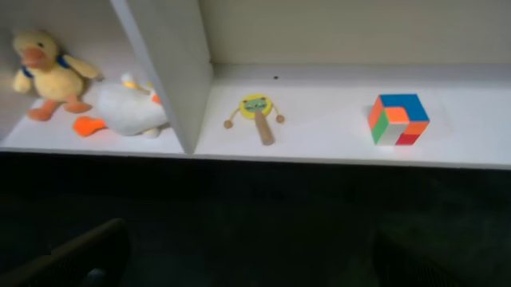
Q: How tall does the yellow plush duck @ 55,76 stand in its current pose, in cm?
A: 10.3
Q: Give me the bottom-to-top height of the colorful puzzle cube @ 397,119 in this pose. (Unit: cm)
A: 5.2
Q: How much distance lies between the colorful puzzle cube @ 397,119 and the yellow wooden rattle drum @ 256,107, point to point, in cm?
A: 19.4
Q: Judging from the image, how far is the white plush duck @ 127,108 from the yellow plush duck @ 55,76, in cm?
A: 16.6
